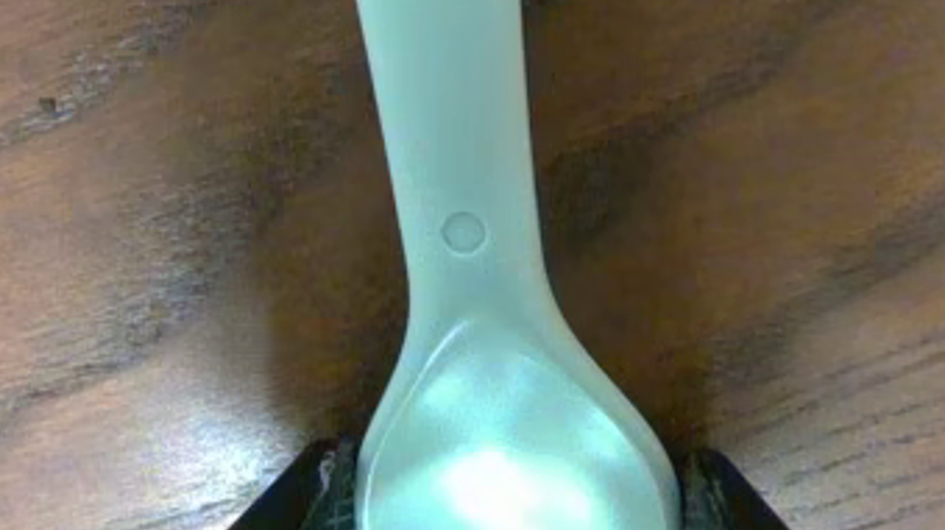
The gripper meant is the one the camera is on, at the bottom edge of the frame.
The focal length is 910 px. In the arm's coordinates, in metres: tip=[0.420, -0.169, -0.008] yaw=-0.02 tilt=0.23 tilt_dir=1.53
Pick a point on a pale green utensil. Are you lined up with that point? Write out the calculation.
Pale green utensil: at (514, 475)
Spot straight below the gripper: (508, 523)
Offset right in the image ≈ 0.001 m
Offset up in the image ≈ 0.009 m
Image right, in the arm's axes = (cos(yaw), sin(yaw)) = (cos(-0.02), sin(-0.02)) = (1.000, -0.020)
Image up, in the arm's axes = (-sin(yaw), cos(yaw)) = (0.020, 1.000)
Move = offset right × image right + offset up × image up = 0.001 × (1.000, -0.020) + 0.009 × (0.020, 1.000) = (0.001, 0.009) m
Goal = tip + move = (0.420, -0.169) + (0.001, 0.009) = (0.421, -0.160) m
Distance to move = √(0.001² + 0.009²) = 0.009 m
Lined up (within 0.02 m)? 0.009 < 0.02, so yes
